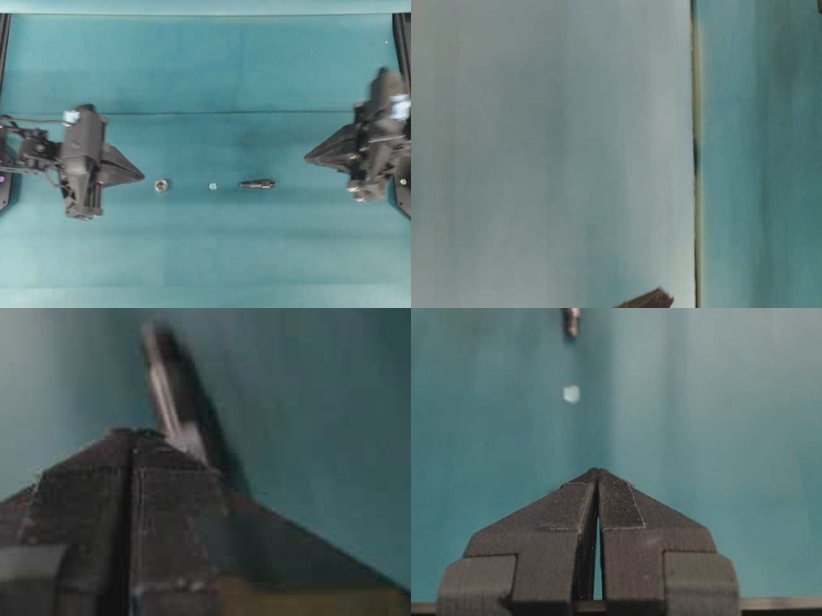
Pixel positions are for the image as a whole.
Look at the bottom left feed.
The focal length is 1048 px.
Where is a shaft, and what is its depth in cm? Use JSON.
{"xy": [173, 387], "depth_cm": 32.5}
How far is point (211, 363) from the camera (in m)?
0.33
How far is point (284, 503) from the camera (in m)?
0.31
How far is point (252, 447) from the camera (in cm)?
31.7
